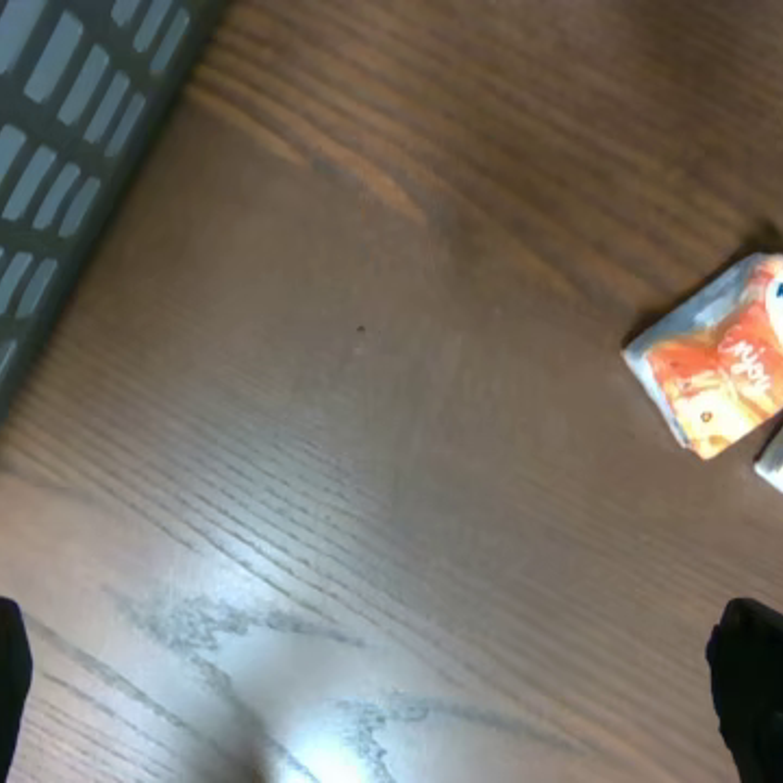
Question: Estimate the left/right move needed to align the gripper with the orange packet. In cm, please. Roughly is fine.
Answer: 15 centimetres right

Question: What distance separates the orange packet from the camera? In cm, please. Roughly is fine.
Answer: ~27 centimetres

